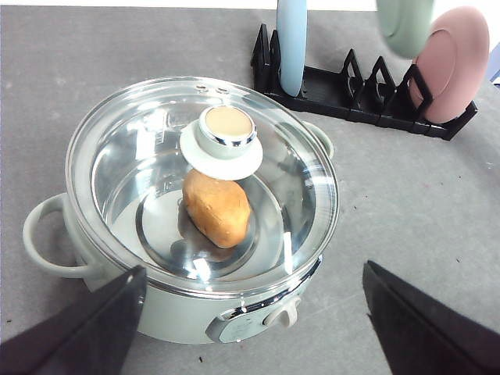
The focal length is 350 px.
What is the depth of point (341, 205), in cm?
53.3
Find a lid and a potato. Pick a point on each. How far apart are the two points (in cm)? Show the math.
Lid: pixel (127, 164), depth: about 36.6 cm
Potato: pixel (217, 207), depth: about 34.7 cm
Gap across the image: about 10.4 cm
Depth gap = 36.6 - 34.7 = 1.9 cm
Total distance = sqrt(gap across the image^2 + depth gap^2) = sqrt(10.4^2 + 1.9^2) = 10.6 cm
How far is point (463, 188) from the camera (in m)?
0.638
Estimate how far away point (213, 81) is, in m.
0.385
